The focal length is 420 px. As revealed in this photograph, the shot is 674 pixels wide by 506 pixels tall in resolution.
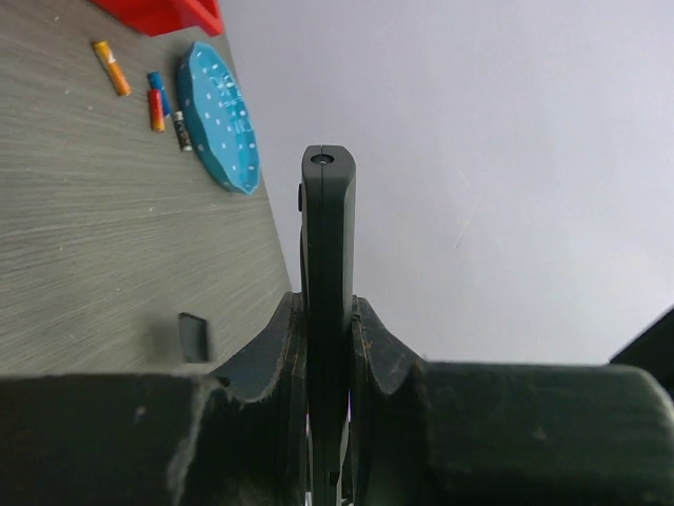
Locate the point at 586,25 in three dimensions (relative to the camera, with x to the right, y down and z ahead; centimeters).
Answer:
(41.4, -38.3, 68.3)

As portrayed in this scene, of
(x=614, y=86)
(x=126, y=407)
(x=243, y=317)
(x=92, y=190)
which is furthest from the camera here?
(x=614, y=86)

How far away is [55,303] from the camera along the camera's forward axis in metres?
0.242

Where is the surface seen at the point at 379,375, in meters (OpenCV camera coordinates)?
(0.008, 0.022, 0.076)

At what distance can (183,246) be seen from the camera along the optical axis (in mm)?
405

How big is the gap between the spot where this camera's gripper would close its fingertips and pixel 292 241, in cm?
61.5

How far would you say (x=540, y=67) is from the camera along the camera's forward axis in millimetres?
701

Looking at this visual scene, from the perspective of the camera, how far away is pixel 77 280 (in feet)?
0.862

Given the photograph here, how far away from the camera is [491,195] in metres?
0.742

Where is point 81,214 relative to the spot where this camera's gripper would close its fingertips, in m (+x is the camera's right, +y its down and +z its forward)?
(-0.171, -0.046, 0.129)

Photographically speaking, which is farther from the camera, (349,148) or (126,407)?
(349,148)

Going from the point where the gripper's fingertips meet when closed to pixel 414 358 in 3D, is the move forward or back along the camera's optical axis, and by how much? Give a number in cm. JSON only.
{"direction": "back", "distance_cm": 6.2}

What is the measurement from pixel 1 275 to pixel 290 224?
0.555 metres

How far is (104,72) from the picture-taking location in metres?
0.339

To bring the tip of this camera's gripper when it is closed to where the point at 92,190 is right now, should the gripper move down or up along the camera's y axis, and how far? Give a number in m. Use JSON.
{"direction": "up", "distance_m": 0.065}

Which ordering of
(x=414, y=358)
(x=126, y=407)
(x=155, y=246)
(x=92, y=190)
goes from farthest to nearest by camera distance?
(x=155, y=246)
(x=92, y=190)
(x=414, y=358)
(x=126, y=407)

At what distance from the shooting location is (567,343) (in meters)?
0.767

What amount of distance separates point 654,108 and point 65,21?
832 millimetres

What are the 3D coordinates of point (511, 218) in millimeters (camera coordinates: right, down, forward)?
(313, -66, 744)

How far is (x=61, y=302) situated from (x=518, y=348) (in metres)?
0.751

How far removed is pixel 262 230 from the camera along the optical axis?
66.0 cm

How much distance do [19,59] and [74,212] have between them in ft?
0.322

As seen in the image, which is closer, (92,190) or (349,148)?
(92,190)

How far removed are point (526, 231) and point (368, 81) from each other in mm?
390

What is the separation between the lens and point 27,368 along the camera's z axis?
216 mm

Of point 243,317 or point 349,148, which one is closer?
point 243,317

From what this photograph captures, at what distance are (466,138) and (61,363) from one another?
684 mm
